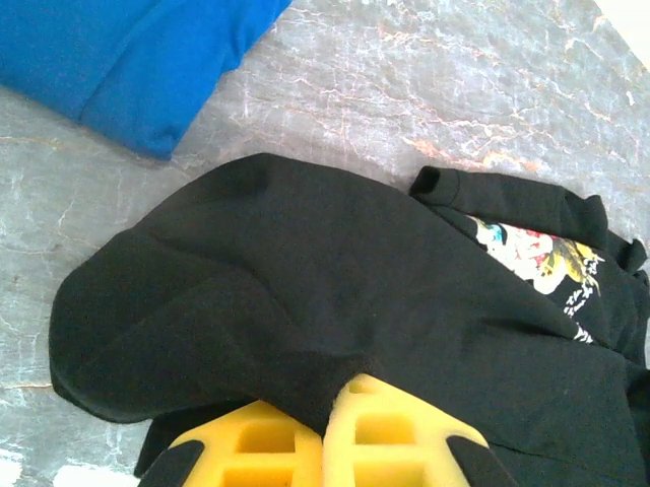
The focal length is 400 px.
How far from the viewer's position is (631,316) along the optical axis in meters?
0.405

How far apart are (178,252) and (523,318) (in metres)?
0.276

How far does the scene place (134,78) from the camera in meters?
0.204

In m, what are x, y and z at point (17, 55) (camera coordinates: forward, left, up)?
(0.185, 0.142, 0.089)

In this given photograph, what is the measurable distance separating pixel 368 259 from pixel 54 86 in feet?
0.643

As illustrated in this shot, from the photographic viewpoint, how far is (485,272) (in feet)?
0.995

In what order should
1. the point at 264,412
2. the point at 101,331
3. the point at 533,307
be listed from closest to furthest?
1. the point at 264,412
2. the point at 101,331
3. the point at 533,307

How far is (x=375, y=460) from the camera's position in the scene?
0.059 meters

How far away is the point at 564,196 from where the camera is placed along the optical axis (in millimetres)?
401

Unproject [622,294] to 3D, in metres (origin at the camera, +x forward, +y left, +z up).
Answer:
(0.396, -0.303, -0.050)

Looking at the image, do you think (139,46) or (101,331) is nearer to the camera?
(101,331)

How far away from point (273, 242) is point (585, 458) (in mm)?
358

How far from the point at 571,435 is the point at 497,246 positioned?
0.624 feet

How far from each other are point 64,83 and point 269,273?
0.139m

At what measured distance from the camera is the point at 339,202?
25.1 cm

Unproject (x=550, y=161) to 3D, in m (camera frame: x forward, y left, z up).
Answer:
(0.413, -0.240, 0.086)

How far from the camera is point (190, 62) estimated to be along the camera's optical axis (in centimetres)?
21.8

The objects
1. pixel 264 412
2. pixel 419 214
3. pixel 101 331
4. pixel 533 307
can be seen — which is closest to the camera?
pixel 264 412

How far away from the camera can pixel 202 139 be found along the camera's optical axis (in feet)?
0.814

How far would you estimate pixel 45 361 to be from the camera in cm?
20.6

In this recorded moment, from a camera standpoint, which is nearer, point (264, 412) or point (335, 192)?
point (264, 412)

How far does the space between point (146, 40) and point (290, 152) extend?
0.355 feet
